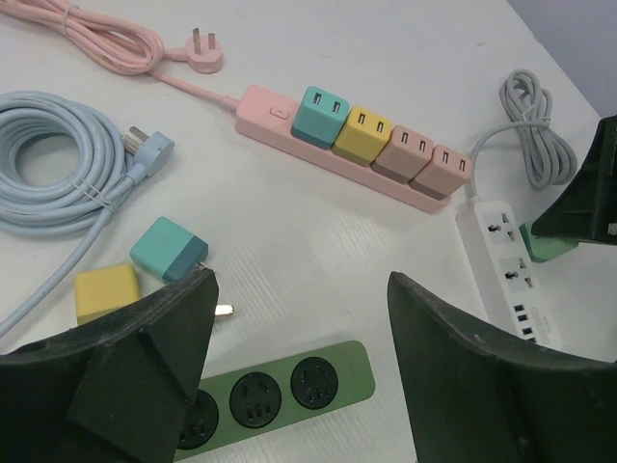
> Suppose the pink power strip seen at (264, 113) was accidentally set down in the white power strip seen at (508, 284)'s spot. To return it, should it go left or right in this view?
left
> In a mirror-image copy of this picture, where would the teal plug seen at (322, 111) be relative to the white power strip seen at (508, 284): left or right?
right
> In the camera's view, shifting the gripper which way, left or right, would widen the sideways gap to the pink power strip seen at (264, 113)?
right
